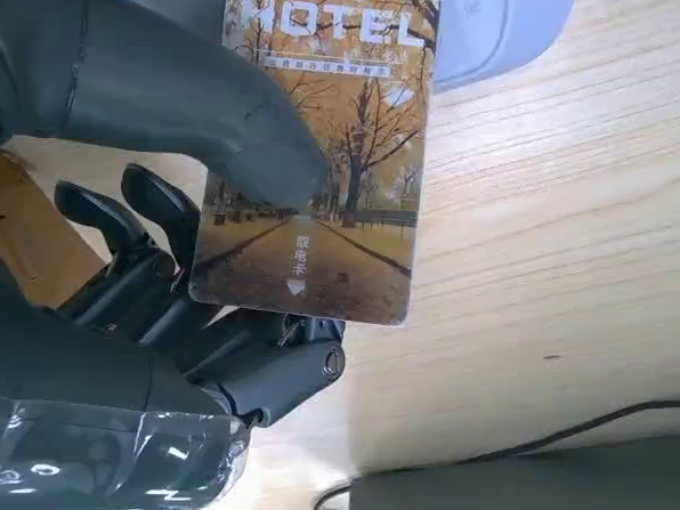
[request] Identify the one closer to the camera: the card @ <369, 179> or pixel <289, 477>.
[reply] The card @ <369, 179> is closer to the camera.
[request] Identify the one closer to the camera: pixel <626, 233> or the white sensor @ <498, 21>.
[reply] The white sensor @ <498, 21> is closer to the camera.
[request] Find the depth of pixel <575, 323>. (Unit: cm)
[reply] 26 cm from the camera.
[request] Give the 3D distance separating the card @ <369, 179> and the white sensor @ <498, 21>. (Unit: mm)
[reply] It's about 61 mm.
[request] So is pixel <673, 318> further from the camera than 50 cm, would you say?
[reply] No.
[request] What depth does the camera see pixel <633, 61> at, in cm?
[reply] I'd estimate 17 cm.
